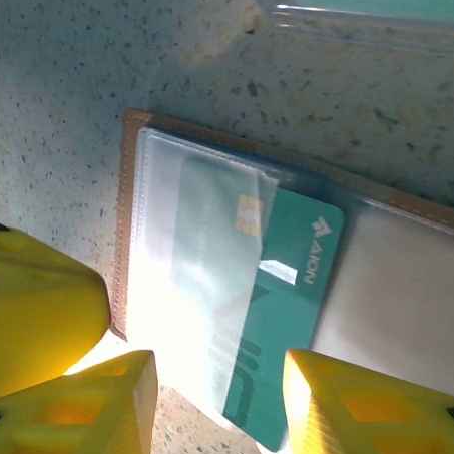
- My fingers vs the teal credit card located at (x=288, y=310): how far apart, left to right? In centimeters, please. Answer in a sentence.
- The sideways correction needed to align the end effector with the teal credit card located at (x=288, y=310) is 1.9 centimeters to the right.
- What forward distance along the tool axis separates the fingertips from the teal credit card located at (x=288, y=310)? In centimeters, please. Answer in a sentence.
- The forward distance from the fingertips along the approach axis to the teal credit card located at (x=288, y=310) is 2.0 centimeters.
